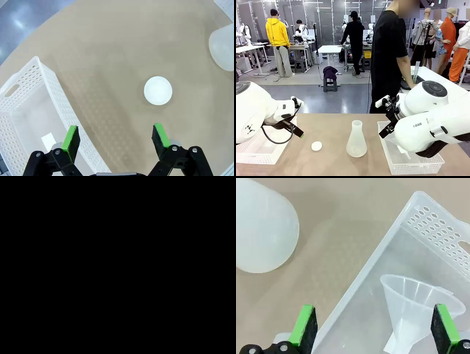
Distance of the flask at column 238, row 218 from the lens, in centimetres?
Answer: roughly 13.4 cm
Need the farther of the point at column 437, row 329 and the point at column 240, row 278 from the camera.
Answer: the point at column 240, row 278
Which has the lower depth value, the point at column 290, row 221 or the point at column 347, row 215?
Answer: the point at column 290, row 221
I want to know how far the flask at column 238, row 218 is from the point at column 290, row 221. (in centimetres)
Answer: roughly 9.2 cm
How far back from the lens is the point at column 385, row 338, in centimetres?
Answer: roughly 26.1 cm
need distance the point at column 324, row 194 to the point at column 437, row 329
(in centimetres)
Answer: roughly 21.6 cm
